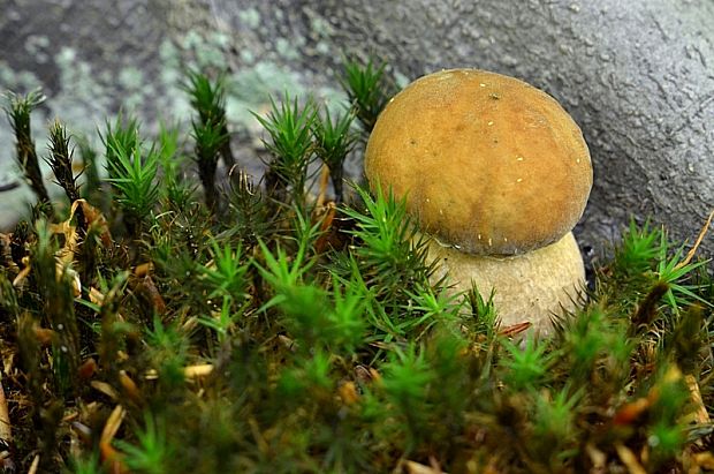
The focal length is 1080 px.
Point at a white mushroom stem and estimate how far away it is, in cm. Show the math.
Position in the image: (519, 280)
Edges: (428, 258), (582, 288)
Size in the image = sqrt((582 - 428)^2 + (288 - 258)^2) = 157 px
Physical size ≈ 4.2 cm
Depth = focal length * physical size / size in the image = 1080 * 4.2 / 157 = 28.9 cm
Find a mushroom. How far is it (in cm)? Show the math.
Position in the image: (490, 187)
Edges: (420, 79), (566, 307)
Size in the image = sqrt((566 - 420)^2 + (307 - 79)^2) = 271 px
Physical size ≈ 6.9 cm
Depth = focal length * physical size / size in the image = 1080 * 6.9 / 271 = 27.5 cm
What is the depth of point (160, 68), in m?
0.370
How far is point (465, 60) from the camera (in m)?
0.340
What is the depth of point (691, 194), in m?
0.305
